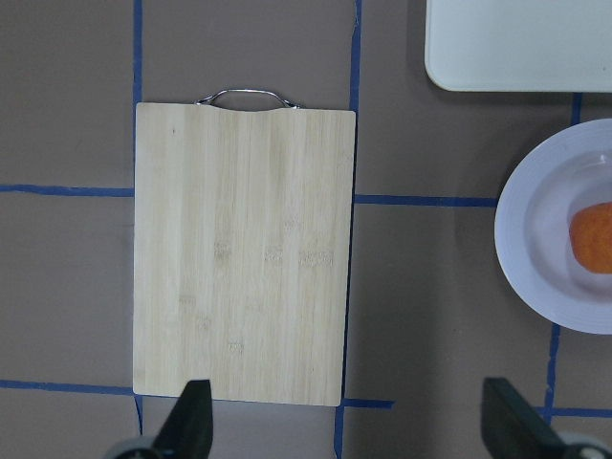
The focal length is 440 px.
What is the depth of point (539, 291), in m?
0.483
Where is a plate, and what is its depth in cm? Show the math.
Position in the image: (564, 177)
Edges: (553, 136), (553, 320)
Size in pixels = 320 - 136 = 184 px
True size ≈ 19.6 cm
Distance = focal length * true size / size in pixels = 440 * 19.6 / 184 = 46.9 cm
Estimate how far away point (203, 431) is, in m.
0.136
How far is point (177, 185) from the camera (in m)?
0.493
